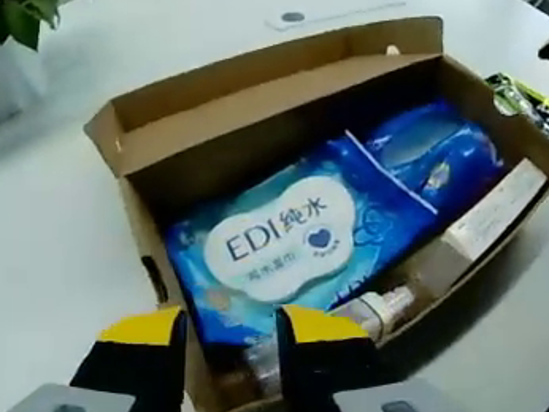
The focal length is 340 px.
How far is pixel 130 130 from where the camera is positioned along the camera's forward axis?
31.8 centimetres

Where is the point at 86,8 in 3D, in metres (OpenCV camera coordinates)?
(-0.472, -0.495, 0.645)

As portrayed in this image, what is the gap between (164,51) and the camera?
1.490 ft

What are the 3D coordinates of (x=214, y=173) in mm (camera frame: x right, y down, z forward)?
(-41, -22, 228)

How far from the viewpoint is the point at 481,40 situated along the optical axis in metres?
0.45

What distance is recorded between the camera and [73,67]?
459 mm

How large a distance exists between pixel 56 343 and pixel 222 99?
0.29 m

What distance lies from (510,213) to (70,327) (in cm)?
34.1

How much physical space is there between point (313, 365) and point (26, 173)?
0.40 m

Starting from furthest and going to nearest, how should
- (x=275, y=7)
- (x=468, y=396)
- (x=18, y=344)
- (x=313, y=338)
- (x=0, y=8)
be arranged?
(x=275, y=7), (x=0, y=8), (x=18, y=344), (x=468, y=396), (x=313, y=338)

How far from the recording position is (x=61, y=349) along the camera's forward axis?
0.21 m

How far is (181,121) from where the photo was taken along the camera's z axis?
0.29 m

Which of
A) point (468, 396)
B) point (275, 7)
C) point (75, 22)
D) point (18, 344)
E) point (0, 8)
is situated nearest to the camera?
point (468, 396)

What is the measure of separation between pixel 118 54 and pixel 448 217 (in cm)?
52.0

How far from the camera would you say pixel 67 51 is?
0.50 meters

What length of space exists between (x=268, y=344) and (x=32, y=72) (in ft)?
1.65

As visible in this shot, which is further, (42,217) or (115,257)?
(42,217)

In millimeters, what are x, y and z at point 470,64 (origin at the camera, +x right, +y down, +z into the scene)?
(298, -195, 403)

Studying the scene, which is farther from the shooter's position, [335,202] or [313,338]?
[335,202]

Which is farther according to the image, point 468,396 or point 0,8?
point 0,8

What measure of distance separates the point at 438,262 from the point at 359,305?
5.9cm

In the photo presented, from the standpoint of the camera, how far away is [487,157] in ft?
0.76

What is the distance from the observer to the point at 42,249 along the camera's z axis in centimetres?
26.5
